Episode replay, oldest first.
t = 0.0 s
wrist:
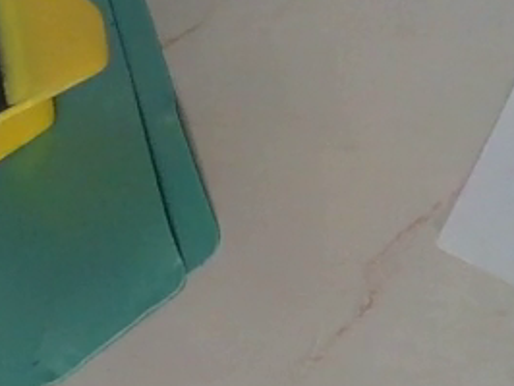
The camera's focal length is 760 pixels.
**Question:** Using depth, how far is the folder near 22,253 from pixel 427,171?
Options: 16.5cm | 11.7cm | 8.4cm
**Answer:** 16.5cm

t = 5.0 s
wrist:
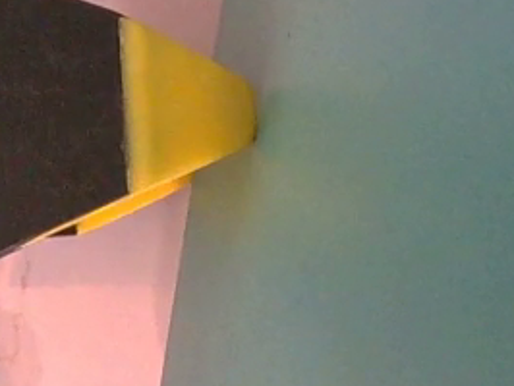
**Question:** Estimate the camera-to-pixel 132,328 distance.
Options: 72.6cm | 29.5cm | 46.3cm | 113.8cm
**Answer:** 29.5cm

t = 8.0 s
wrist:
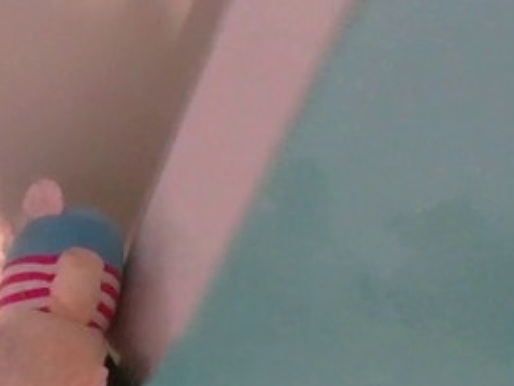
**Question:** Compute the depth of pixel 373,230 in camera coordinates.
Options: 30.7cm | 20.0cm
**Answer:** 30.7cm

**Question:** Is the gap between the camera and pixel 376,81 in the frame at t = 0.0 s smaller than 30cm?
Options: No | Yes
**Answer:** Yes

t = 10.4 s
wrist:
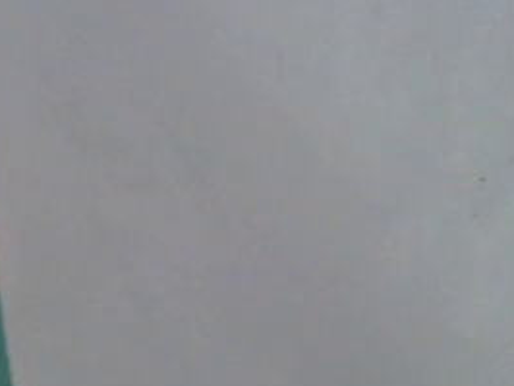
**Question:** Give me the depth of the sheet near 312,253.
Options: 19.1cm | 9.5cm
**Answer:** 19.1cm

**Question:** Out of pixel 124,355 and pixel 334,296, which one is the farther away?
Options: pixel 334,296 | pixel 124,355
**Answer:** pixel 124,355

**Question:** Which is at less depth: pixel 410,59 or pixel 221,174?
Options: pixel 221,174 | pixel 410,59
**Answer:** pixel 410,59

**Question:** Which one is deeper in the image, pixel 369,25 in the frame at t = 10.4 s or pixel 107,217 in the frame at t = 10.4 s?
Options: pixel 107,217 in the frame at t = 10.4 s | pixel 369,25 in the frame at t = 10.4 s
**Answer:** pixel 107,217 in the frame at t = 10.4 s

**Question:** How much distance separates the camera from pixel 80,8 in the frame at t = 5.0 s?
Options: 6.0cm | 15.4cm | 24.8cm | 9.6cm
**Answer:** 15.4cm

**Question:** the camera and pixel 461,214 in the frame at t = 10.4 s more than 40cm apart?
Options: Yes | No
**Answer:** No

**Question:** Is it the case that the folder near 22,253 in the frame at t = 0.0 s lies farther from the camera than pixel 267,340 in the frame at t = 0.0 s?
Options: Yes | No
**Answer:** Yes

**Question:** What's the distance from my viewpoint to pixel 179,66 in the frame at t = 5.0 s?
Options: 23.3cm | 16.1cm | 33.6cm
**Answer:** 16.1cm

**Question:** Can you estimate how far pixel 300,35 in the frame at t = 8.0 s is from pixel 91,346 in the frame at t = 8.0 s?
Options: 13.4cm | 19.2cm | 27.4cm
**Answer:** 19.2cm

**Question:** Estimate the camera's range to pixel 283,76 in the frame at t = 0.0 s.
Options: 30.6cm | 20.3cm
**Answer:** 20.3cm

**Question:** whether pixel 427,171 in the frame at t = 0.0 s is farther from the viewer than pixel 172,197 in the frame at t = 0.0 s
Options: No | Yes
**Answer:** No

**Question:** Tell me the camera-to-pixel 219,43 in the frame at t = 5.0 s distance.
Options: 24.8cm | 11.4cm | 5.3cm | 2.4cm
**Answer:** 24.8cm

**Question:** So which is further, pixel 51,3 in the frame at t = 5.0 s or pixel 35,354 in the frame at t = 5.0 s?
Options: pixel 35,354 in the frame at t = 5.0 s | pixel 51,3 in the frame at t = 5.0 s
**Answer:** pixel 35,354 in the frame at t = 5.0 s

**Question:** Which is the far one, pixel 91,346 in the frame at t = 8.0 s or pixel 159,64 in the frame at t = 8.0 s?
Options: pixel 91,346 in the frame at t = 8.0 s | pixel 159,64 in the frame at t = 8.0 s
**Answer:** pixel 159,64 in the frame at t = 8.0 s

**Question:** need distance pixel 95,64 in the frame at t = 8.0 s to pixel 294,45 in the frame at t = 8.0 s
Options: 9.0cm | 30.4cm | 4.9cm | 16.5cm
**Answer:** 16.5cm

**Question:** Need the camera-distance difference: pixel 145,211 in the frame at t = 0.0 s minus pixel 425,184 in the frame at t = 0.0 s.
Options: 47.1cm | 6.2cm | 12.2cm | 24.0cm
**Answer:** 6.2cm

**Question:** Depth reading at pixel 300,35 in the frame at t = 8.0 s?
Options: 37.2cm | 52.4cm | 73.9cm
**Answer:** 37.2cm

